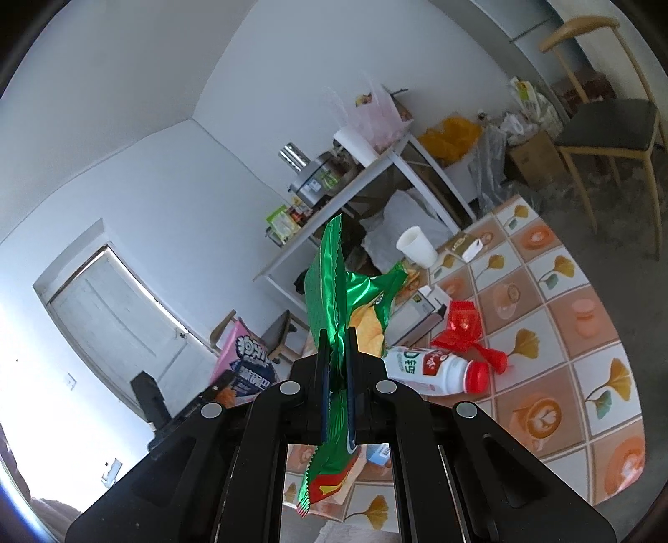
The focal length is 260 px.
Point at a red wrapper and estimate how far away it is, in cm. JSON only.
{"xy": [461, 326], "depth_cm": 36.8}
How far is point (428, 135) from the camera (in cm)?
154.6
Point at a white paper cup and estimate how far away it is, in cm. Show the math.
Position in the image: (418, 247)
Edge pixels: (407, 258), (430, 241)
Size in pixels = √((430 - 407)² + (258 - 241)²) = 29 px
Real size ≈ 6.8 cm
Depth = focal length × real size / size in pixels = 260 × 6.8 / 29 = 61.0 cm
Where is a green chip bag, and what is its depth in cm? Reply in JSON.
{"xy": [330, 288], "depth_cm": 12.1}
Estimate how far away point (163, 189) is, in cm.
191.5
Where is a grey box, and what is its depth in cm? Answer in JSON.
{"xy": [422, 309], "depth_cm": 47.0}
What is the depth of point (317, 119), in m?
2.044
